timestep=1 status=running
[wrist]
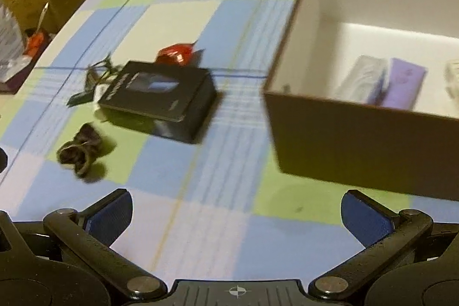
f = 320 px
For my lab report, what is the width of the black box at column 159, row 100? 8.6 centimeters
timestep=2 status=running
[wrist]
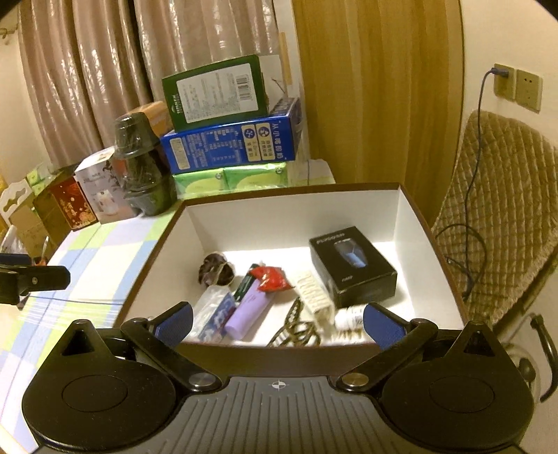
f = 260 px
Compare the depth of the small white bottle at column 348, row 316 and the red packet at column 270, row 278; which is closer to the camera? The small white bottle
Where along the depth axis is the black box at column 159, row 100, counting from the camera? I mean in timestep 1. 34.5 centimeters
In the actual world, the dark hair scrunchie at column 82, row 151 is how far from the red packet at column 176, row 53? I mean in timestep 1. 17.7 centimeters
